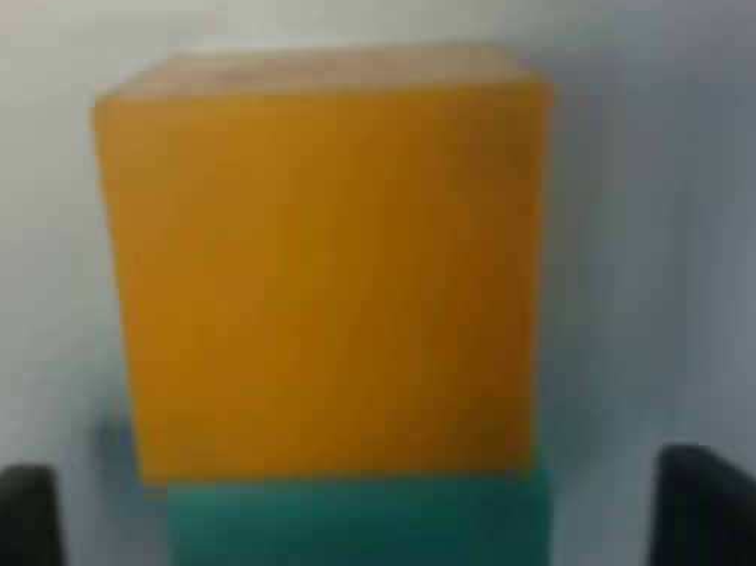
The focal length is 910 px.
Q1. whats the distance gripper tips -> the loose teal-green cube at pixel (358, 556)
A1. 0.8 inches

